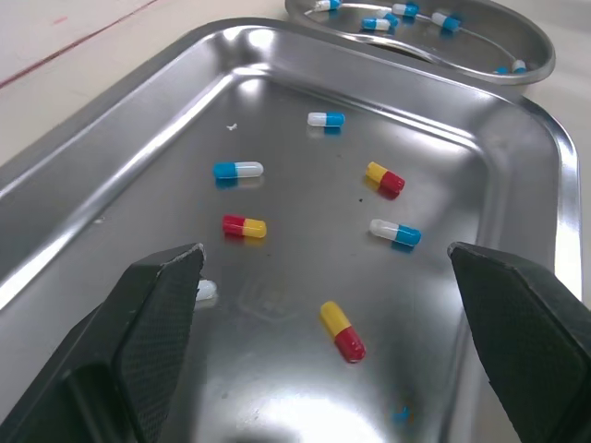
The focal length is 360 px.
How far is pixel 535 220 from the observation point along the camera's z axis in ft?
0.48

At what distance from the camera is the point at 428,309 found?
0.441 feet

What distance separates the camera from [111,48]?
23.0cm

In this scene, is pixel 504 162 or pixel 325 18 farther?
pixel 325 18

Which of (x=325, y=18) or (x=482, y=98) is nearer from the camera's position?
(x=482, y=98)

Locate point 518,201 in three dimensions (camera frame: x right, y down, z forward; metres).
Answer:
(0.098, -0.011, 0.159)

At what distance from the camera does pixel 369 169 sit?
6.91 inches

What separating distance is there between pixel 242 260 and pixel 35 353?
0.07 meters

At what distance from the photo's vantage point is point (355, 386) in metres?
0.12

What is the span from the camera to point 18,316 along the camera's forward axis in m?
0.12

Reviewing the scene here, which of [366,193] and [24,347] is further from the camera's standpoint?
[366,193]

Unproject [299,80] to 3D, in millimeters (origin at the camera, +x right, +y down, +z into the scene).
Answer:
(1, -88, 220)

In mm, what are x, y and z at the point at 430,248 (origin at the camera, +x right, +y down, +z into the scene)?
(56, 10, 153)

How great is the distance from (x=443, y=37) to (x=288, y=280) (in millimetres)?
244

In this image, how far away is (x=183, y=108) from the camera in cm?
19.3

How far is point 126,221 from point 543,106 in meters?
0.25

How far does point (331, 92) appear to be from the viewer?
0.22m

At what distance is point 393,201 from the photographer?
0.552ft

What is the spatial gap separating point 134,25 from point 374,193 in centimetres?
21.1

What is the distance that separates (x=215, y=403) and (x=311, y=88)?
0.18 metres

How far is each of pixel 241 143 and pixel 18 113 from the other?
11.6 centimetres

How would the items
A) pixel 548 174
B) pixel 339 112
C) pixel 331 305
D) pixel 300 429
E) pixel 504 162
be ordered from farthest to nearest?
pixel 339 112, pixel 504 162, pixel 548 174, pixel 331 305, pixel 300 429

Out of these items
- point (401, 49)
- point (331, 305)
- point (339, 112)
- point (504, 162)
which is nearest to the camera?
point (331, 305)
